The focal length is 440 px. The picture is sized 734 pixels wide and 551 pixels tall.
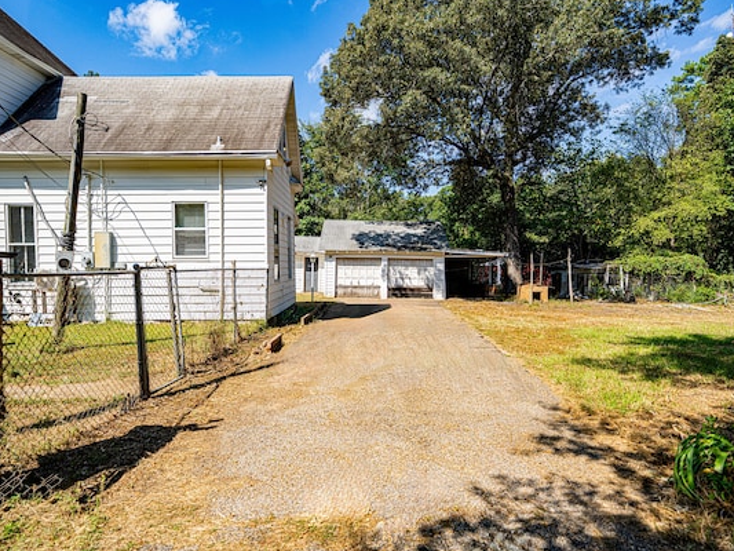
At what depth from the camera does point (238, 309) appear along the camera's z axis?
9.75m

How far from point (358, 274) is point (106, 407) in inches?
727

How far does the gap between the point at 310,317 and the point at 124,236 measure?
16.0 feet

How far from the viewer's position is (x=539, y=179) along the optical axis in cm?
2329

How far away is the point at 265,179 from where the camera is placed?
32.1ft

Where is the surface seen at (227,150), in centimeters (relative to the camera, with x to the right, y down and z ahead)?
(-307, -274, 948)

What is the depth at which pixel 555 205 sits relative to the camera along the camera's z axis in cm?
2771

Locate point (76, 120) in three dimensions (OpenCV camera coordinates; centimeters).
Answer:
(-509, -271, 743)

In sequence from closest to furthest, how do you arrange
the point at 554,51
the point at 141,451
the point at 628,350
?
the point at 141,451 < the point at 628,350 < the point at 554,51

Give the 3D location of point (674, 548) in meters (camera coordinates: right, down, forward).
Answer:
(1.59, 1.42, 2.33)

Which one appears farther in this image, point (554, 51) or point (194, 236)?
point (554, 51)

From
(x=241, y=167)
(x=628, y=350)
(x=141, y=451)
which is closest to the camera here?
(x=141, y=451)

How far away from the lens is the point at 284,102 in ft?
35.6

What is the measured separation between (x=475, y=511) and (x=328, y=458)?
1195 mm

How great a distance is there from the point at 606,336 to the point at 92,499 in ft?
31.9

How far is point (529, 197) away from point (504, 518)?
28.7 metres

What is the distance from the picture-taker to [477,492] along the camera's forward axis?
288 centimetres

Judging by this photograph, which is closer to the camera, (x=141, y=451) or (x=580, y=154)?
(x=141, y=451)

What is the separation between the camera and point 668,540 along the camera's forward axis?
2400 mm

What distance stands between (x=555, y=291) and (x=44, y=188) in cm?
2812

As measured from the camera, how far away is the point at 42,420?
3950 millimetres

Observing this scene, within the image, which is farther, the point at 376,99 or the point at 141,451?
the point at 376,99

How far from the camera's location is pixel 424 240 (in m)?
23.0
